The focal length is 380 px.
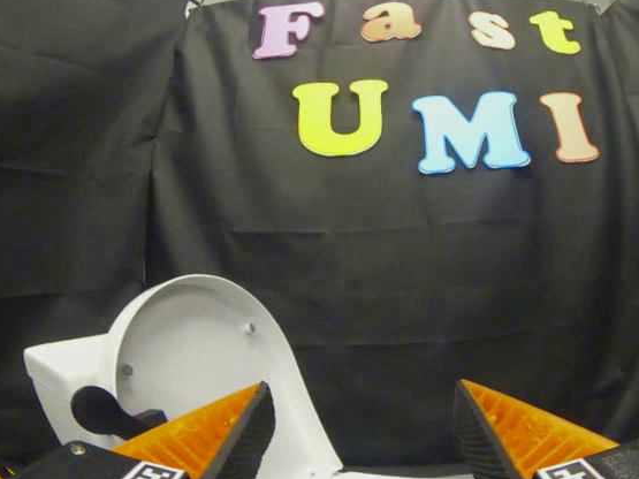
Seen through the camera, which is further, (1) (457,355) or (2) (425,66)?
(2) (425,66)

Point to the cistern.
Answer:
[62, 382]

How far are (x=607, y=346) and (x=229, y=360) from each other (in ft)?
3.926

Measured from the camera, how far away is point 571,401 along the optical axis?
3.136 feet

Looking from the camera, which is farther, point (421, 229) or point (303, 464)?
point (421, 229)

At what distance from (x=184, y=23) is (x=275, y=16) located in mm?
413

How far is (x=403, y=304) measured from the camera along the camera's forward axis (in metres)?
1.096

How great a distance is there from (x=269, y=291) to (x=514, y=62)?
131.7 cm

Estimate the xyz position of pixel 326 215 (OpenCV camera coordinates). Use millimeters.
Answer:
(21, -85, 1184)

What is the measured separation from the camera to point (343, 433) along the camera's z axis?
3.518ft

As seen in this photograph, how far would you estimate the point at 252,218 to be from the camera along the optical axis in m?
1.190

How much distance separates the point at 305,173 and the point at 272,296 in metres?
0.465

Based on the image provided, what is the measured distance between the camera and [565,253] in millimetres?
1020

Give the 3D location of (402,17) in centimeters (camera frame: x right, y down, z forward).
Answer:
(31.5, -107.9, 131.2)

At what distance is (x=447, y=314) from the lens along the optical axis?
1067 mm

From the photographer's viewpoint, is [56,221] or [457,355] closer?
[56,221]

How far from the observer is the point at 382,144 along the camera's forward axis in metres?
1.212

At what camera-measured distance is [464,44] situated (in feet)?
4.030
